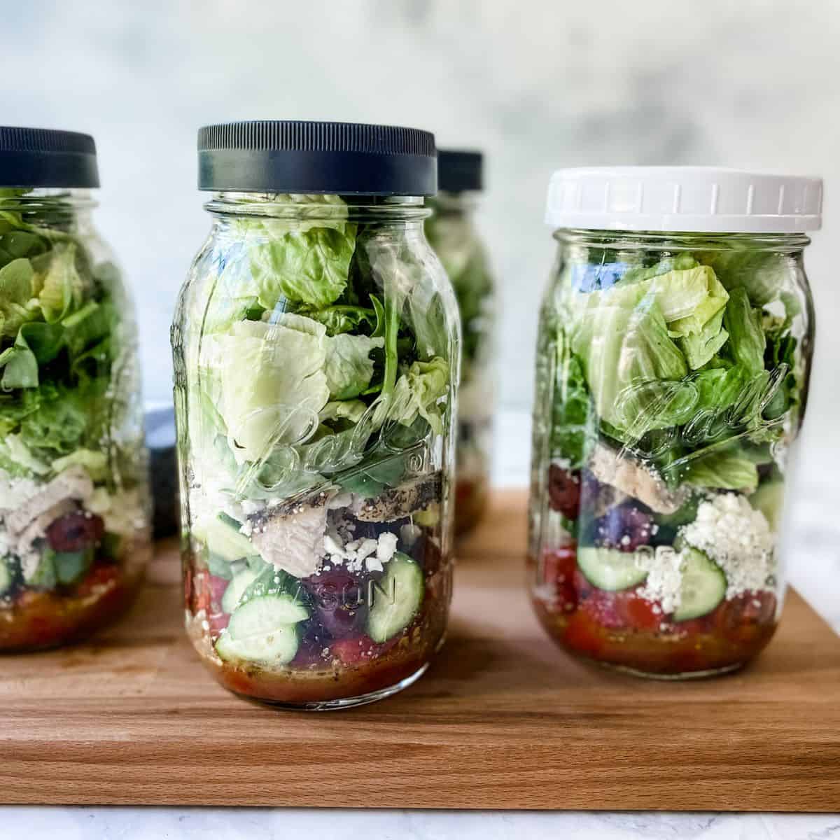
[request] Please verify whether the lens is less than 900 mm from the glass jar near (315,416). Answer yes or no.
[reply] Yes
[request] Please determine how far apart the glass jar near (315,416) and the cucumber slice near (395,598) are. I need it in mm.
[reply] About 69 mm
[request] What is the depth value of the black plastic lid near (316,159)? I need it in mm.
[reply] About 387 mm
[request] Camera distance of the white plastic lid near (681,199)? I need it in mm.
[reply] About 408 mm
